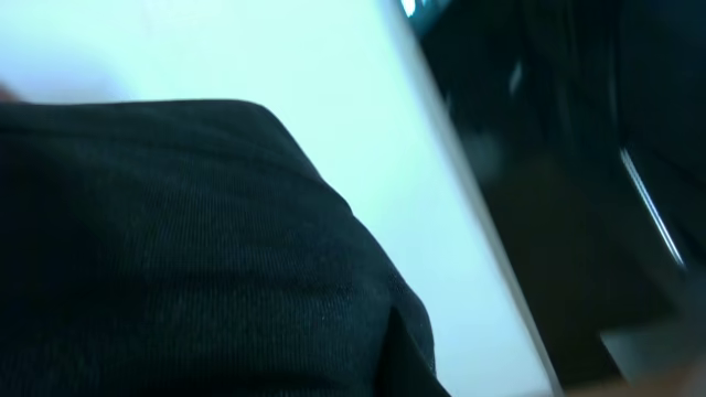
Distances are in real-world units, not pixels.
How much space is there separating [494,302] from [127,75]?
0.689 m

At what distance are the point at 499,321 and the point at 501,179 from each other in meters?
0.332

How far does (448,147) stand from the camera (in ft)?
1.571

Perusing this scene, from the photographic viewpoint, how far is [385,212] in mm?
523

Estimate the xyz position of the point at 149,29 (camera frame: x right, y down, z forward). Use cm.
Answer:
(-19.9, -16.4, 34.1)

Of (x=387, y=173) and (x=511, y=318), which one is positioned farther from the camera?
(x=511, y=318)

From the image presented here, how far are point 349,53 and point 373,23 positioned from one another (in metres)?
0.038

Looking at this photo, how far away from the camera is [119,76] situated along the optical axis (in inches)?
14.36

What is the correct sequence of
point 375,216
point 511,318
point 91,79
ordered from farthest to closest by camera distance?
point 511,318 → point 375,216 → point 91,79

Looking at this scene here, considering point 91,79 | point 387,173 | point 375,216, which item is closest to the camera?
point 91,79

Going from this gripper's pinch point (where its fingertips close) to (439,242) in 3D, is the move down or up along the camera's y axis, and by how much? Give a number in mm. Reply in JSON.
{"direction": "down", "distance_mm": 35}

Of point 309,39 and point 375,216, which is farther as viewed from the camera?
point 375,216

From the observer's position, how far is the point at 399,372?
61 mm

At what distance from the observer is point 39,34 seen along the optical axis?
13.16 inches

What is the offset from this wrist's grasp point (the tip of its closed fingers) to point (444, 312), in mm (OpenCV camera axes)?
(172, 188, 602)

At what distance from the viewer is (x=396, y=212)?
1.726ft

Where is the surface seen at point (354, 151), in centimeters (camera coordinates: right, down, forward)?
(-0.2, -6.0, 45.6)

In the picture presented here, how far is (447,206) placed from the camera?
1.752 feet

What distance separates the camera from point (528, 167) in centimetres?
57.9

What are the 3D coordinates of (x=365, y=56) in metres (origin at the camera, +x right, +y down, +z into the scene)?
(0.010, -0.153, 0.385)

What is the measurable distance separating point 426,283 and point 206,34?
0.503 meters

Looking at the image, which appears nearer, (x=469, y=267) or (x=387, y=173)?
(x=387, y=173)

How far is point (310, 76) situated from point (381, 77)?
0.258 ft

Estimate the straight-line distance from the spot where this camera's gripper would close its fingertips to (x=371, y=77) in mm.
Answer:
349

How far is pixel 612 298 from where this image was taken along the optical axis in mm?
758

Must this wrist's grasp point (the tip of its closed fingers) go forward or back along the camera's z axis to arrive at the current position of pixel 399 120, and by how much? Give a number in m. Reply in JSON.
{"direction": "forward", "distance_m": 0.342}

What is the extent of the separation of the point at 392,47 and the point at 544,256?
0.517m
